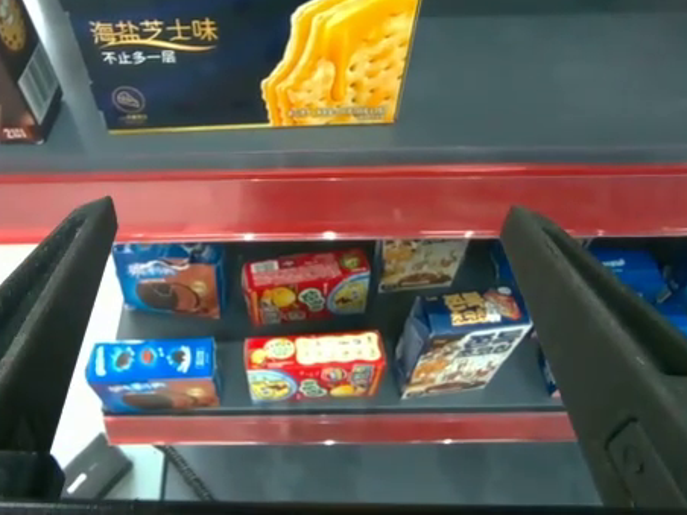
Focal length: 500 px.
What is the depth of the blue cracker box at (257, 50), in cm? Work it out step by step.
Actual size: about 15.0 cm
Edge pixels: (81, 50), (409, 50)
Apparent size = 409 - 81 = 328 px
Distance = focal length * actual size / apparent size = 500 * 15.0 / 328 = 22.9 cm
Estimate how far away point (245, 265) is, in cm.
58.1
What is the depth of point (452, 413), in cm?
58.7
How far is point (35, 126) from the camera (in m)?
0.257
